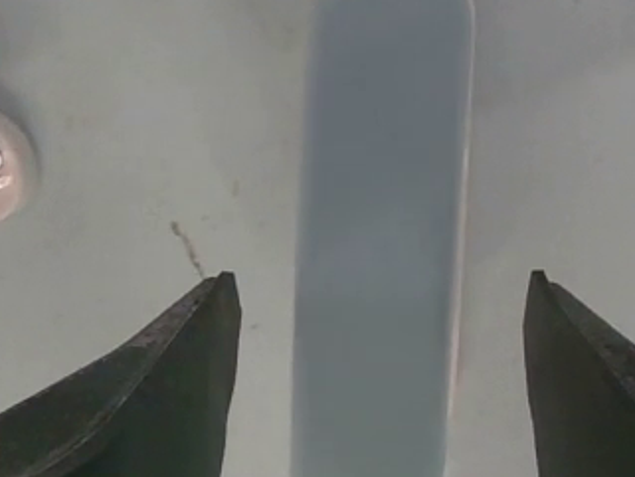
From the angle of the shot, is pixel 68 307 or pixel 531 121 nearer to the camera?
pixel 531 121

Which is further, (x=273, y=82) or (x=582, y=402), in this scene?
(x=273, y=82)

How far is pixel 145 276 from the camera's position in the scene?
0.21m

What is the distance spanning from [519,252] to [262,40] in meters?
0.07

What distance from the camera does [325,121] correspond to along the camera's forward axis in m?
0.15

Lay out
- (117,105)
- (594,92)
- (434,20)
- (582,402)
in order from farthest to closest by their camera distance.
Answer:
(117,105), (594,92), (434,20), (582,402)

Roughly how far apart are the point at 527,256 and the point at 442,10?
0.07 metres

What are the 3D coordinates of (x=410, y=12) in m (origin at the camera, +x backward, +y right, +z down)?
(-0.145, 0.016, -0.039)

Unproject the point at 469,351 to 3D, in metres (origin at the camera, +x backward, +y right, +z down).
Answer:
(-0.202, 0.037, 0.027)

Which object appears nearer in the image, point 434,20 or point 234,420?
point 434,20

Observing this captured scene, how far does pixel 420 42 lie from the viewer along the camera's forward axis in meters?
0.14

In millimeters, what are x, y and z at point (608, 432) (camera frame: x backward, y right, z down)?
(-95, 33, 22)

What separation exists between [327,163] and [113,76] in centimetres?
7.2

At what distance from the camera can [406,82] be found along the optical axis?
0.15 m

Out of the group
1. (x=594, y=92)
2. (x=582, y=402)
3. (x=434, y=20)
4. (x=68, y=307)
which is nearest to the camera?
(x=582, y=402)

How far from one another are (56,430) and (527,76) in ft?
0.42

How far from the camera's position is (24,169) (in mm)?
207

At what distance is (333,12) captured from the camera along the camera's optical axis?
147 mm

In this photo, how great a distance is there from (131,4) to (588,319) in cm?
12.6

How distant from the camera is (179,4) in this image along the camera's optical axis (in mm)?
190

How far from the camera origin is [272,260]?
205mm

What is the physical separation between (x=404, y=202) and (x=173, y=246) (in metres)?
0.08

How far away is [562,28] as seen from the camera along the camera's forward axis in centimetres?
17.4
